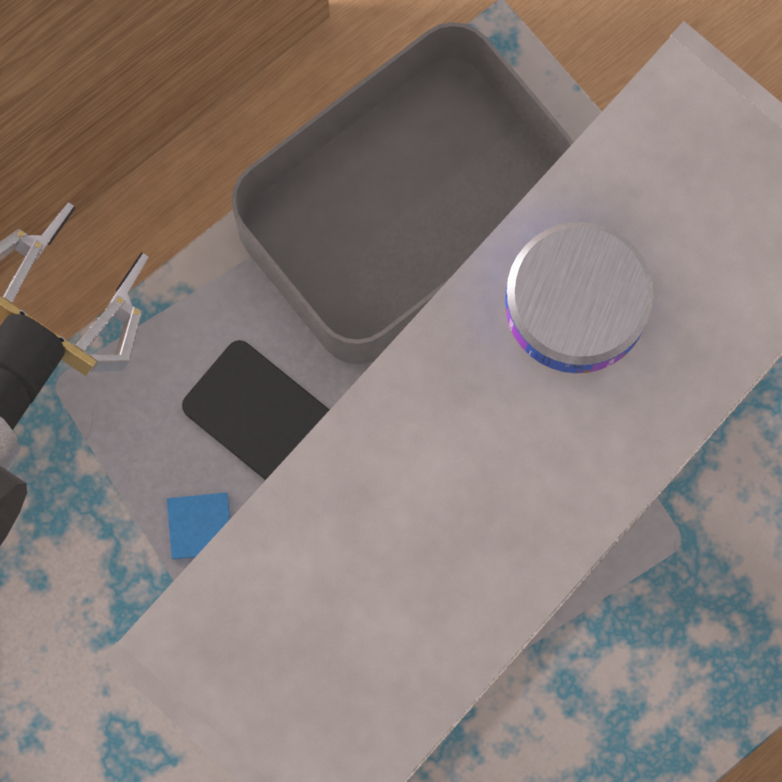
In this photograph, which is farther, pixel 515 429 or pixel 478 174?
pixel 478 174

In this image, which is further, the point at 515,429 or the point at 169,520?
the point at 169,520

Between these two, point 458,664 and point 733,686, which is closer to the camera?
point 458,664

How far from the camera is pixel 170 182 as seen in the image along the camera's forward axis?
259.3 centimetres

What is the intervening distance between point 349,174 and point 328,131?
1.69 inches

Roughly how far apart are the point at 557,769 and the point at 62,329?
95.6 cm

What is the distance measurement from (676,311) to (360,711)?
300 mm

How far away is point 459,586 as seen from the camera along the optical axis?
4.393 feet

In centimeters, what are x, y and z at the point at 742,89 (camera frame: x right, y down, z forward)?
(21.2, -18.2, 139.3)

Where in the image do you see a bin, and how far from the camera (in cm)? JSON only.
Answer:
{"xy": [395, 188], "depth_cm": 191.7}

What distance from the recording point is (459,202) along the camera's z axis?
1914 millimetres

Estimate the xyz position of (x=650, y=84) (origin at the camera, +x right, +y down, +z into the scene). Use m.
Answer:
(0.157, -0.185, 1.394)

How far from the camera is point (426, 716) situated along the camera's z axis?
1325mm

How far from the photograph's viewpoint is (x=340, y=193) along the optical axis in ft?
6.285

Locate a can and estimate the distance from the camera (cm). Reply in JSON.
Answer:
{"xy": [579, 297], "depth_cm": 133.4}

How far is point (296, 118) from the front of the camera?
8.553ft

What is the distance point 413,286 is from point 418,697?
2.072 ft

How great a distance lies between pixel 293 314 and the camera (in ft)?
6.234

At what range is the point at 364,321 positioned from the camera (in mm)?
1896
